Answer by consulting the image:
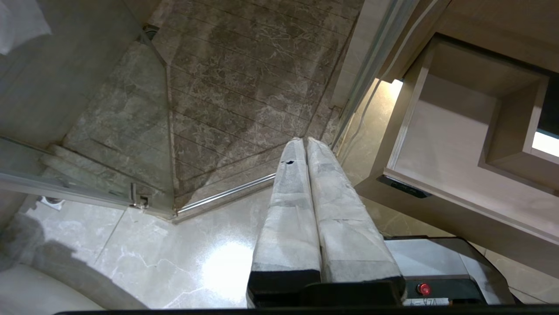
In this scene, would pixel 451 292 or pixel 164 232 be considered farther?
pixel 164 232

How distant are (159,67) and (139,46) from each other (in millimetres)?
119

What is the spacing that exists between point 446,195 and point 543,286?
2.076ft

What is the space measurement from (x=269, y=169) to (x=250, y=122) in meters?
0.169

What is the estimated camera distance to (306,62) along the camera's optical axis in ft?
3.192

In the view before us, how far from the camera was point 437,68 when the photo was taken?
0.708 metres

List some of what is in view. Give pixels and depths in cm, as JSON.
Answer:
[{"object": "pale tiled floor", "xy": [174, 245], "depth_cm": 82.0}]

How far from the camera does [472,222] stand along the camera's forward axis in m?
0.547

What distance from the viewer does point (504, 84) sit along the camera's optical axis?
0.672m

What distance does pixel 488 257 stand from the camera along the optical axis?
0.823 meters

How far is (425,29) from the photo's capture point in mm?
617

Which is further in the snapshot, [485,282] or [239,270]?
[239,270]

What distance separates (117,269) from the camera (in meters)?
0.800

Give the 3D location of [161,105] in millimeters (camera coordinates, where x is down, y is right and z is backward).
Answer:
(-164, -342, -841)

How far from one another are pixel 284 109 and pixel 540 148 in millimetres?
699

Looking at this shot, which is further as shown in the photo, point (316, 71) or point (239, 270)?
point (316, 71)

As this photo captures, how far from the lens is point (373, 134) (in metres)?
0.932

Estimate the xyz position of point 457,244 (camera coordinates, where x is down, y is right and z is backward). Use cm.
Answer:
(19.6, 42.3, -66.0)
